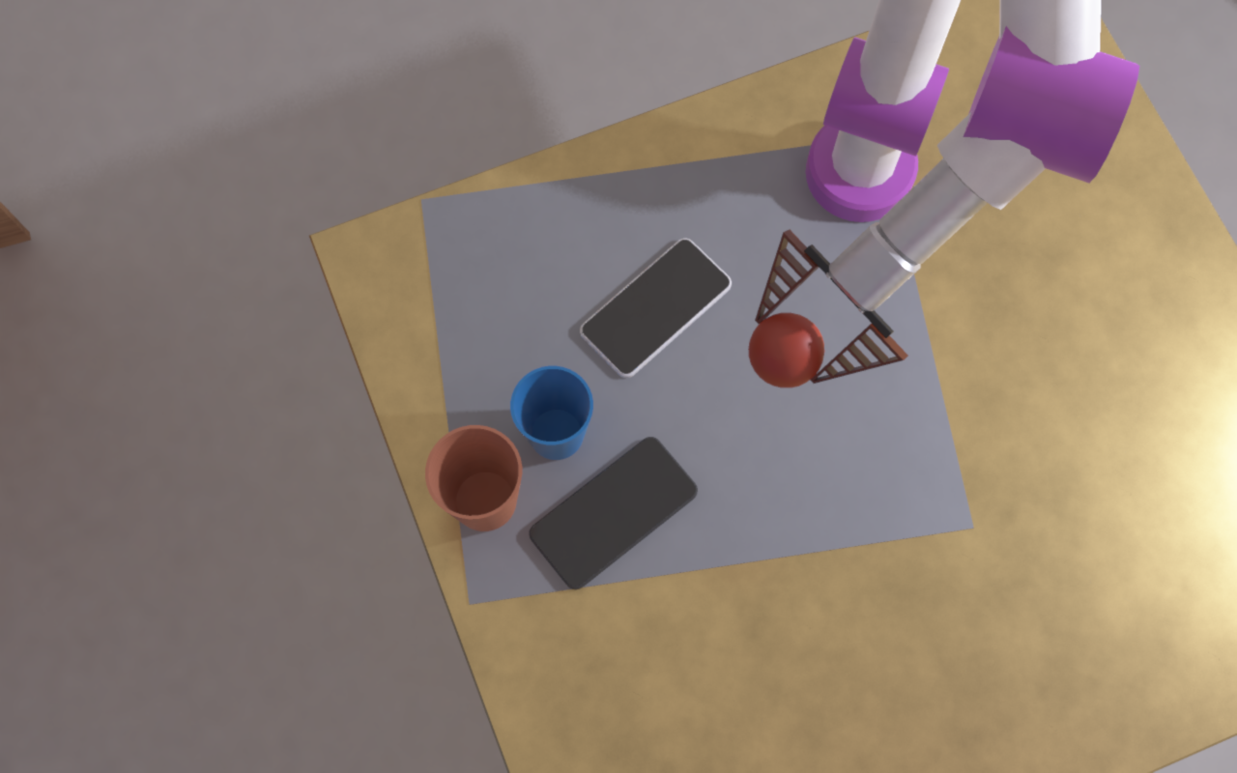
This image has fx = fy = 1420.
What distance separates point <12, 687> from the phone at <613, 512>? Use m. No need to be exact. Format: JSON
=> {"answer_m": 1.2}
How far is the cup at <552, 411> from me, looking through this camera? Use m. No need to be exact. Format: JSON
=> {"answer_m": 1.4}
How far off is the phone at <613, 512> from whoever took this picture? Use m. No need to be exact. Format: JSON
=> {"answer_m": 1.3}
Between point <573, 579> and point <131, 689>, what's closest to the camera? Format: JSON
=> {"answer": "point <573, 579>"}
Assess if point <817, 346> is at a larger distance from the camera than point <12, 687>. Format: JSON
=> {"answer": false}
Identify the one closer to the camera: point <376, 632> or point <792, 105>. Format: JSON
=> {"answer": "point <792, 105>"}
